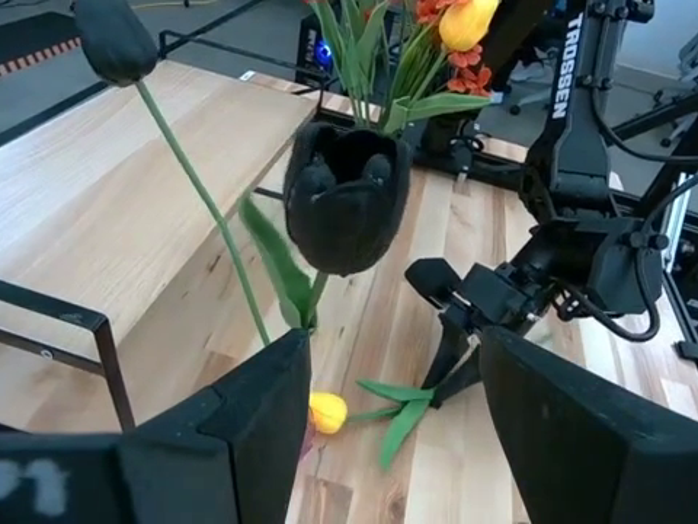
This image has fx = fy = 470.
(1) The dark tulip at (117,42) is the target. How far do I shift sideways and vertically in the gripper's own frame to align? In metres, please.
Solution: left 0.134, up 0.081
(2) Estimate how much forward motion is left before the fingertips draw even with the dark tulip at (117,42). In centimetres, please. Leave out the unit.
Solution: 16.8
